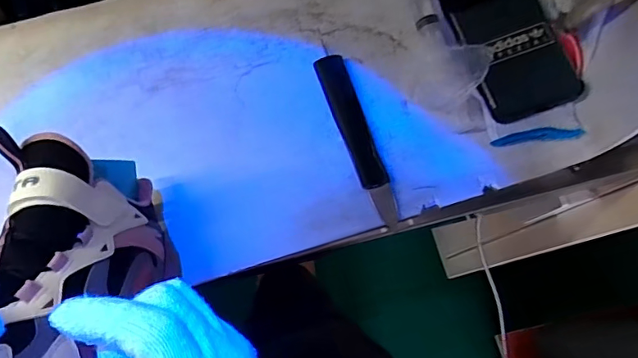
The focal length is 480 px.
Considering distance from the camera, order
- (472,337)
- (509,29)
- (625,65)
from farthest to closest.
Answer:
(472,337) → (509,29) → (625,65)

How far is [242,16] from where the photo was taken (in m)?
0.48

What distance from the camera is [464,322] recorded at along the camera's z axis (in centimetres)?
104.3

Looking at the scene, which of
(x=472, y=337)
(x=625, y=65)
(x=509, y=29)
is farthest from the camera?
(x=472, y=337)

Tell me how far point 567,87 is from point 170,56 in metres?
0.36

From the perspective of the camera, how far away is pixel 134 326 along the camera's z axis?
207mm

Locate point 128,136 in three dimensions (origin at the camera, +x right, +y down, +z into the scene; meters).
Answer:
(-0.179, -0.040, 0.440)

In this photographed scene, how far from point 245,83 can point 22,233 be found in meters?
0.26

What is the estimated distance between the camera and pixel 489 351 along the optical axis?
100.8 cm

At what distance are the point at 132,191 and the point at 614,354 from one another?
776mm

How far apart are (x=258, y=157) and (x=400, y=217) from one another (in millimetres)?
138

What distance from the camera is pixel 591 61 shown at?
17.83 inches

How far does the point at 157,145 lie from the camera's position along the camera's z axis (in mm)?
441

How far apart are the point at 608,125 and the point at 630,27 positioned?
0.256 ft

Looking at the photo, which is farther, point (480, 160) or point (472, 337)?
point (472, 337)

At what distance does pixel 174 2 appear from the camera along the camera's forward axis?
48.1 centimetres

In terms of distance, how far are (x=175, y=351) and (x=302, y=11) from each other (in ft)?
1.21

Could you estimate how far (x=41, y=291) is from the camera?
9.56 inches

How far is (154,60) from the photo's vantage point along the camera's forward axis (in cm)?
46.1

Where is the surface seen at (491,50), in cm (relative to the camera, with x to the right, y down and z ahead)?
(15.3, -11.6, 46.5)

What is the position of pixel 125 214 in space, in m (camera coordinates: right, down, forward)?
(-0.136, 0.024, 0.324)

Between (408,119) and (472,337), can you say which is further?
(472,337)

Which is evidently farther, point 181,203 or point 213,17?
point 213,17
